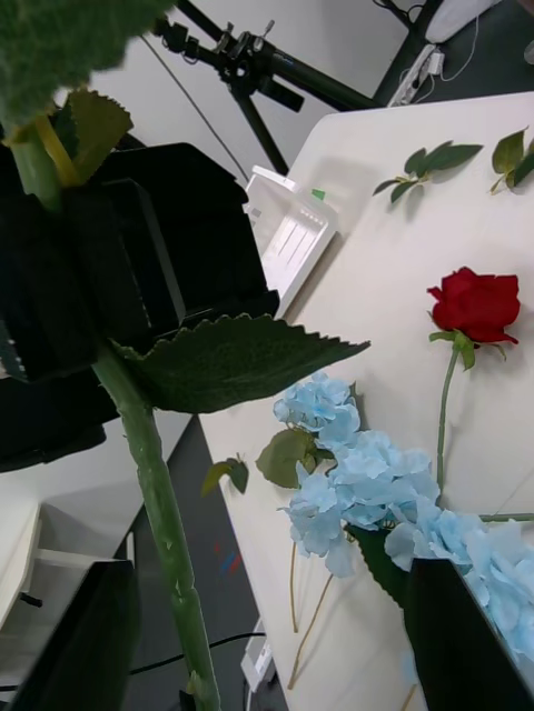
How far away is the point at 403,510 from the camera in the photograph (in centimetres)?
37.0

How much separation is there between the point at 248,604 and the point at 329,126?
1812 mm

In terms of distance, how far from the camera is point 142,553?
299.5 centimetres

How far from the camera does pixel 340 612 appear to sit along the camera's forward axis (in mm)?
472

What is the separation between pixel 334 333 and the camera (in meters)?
0.667

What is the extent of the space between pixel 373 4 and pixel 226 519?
275.2 centimetres

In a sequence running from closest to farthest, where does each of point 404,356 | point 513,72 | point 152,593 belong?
point 404,356, point 513,72, point 152,593

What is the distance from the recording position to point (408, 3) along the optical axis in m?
2.256

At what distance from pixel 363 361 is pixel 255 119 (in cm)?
94.8

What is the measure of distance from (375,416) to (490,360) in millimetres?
153

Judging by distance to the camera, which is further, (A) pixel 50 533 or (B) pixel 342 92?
(A) pixel 50 533

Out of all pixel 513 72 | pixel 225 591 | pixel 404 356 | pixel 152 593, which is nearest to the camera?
pixel 404 356

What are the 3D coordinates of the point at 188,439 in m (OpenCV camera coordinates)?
(-0.502, 0.569, 3.017)

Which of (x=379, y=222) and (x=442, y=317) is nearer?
(x=442, y=317)

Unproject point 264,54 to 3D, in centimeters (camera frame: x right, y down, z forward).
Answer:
(0.7, -76.4, 109.2)

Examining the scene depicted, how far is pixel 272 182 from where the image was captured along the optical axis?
81.3cm

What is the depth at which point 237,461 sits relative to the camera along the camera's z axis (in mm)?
763

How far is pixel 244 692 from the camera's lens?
166.0 cm

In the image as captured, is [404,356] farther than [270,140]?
No

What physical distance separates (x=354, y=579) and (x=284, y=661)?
149 millimetres

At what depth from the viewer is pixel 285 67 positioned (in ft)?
3.631

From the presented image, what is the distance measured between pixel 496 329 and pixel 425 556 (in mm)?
213

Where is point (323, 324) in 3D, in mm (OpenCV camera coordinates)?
(99, -51, 702)
